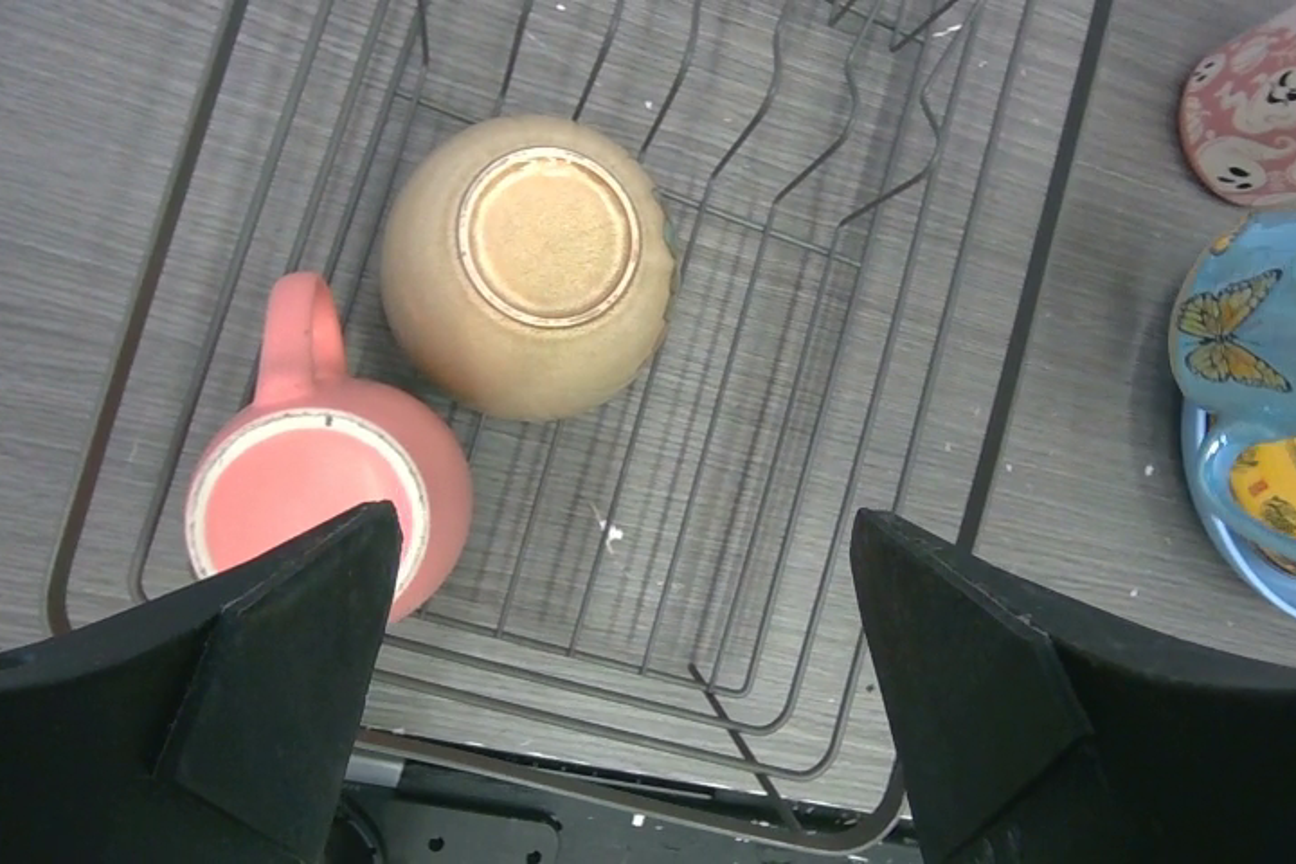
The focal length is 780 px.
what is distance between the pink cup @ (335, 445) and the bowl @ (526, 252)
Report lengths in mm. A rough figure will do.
91 mm
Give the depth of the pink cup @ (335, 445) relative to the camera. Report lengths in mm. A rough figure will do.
193 mm
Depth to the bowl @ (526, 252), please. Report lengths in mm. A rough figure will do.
247 mm
